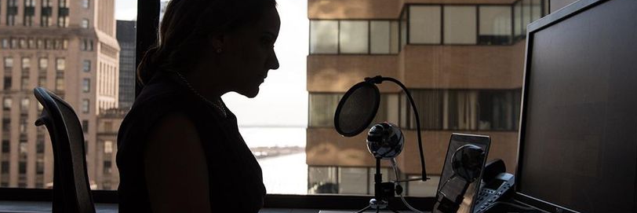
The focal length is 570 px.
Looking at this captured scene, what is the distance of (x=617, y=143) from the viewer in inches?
38.3

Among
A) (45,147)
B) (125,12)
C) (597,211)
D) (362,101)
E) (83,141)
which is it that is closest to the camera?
(597,211)

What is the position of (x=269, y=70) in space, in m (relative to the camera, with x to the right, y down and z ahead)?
(-0.10, -0.08, 1.21)

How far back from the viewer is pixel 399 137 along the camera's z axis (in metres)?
1.73

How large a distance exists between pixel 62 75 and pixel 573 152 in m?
2.86

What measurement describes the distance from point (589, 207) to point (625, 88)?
0.81 ft

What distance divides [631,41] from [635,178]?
23 centimetres

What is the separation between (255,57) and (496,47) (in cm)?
225

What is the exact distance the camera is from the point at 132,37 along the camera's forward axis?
2.72m

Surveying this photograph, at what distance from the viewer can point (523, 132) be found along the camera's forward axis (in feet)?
4.78

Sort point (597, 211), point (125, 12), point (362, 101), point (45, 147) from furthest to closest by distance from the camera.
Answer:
point (45, 147), point (125, 12), point (362, 101), point (597, 211)

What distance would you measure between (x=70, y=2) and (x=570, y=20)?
282 cm

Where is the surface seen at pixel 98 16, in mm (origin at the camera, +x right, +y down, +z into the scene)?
(-1143, -471, 3072)

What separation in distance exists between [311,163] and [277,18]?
6.40ft

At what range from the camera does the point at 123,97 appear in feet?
9.40

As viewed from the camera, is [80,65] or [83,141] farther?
[80,65]

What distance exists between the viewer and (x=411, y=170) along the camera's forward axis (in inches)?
98.9

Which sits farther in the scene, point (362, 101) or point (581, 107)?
point (362, 101)

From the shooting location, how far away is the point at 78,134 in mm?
1364

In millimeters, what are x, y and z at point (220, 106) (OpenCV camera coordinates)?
(-217, 0, 1287)

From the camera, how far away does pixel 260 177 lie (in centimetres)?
118

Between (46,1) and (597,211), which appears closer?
(597,211)

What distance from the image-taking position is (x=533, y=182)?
136 centimetres
